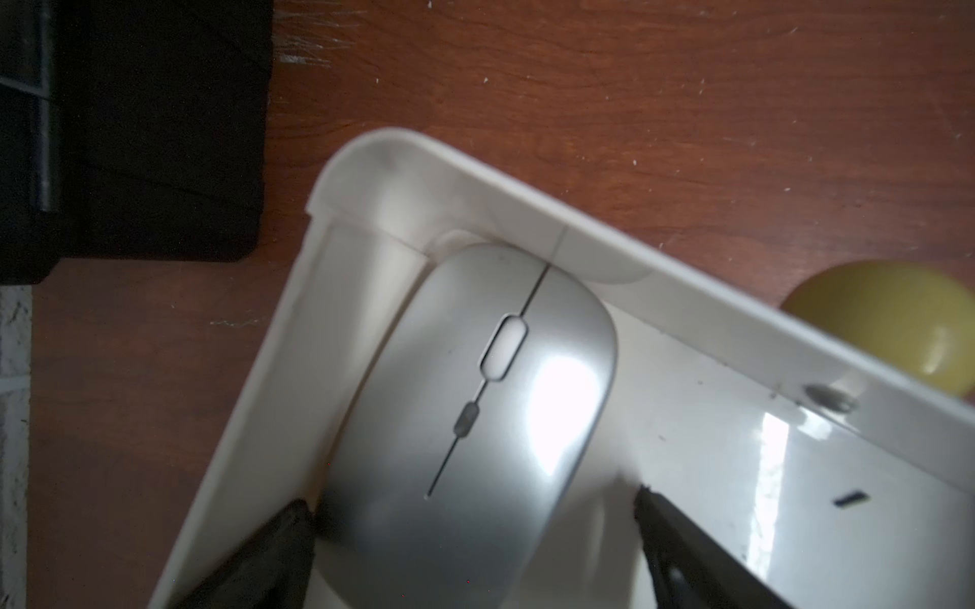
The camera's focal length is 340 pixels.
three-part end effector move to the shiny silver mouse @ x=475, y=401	left by 0.1 cm, then up by 2.4 cm, then forward by 1.4 cm
